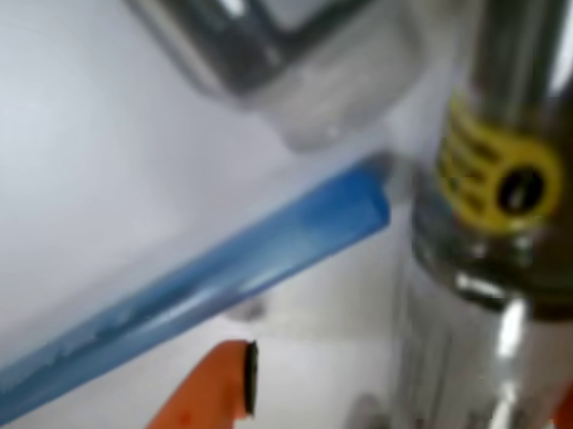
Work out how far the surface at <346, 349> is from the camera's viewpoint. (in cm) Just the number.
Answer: 7.5
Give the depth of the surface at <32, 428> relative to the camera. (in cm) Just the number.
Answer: 9.2
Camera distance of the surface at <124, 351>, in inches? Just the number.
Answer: 2.6
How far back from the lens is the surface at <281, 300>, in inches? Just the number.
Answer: 2.7
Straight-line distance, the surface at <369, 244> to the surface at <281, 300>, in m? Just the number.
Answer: 0.018
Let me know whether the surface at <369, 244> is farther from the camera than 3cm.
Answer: yes
